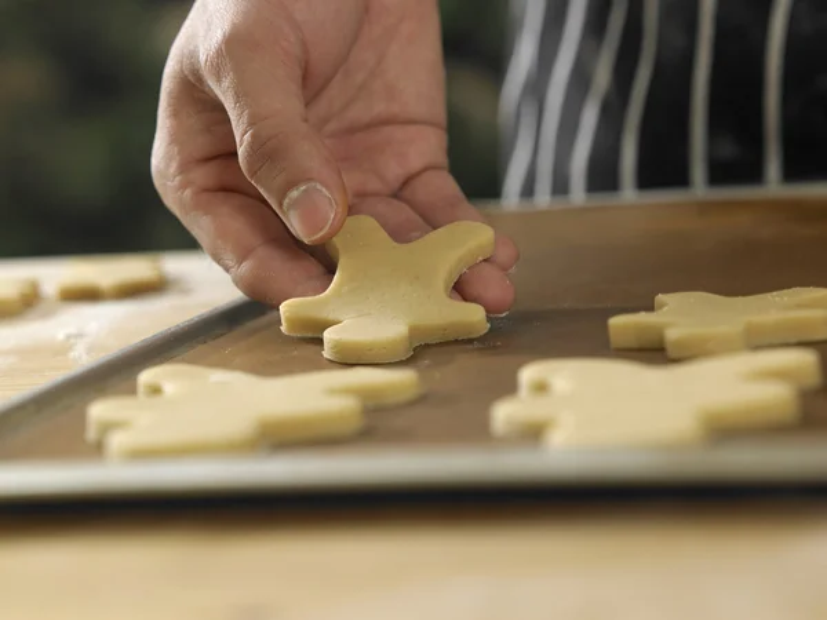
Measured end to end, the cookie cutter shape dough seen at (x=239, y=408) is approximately 3.5 inches.
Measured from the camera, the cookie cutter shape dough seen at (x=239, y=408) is 17.8 inches away.
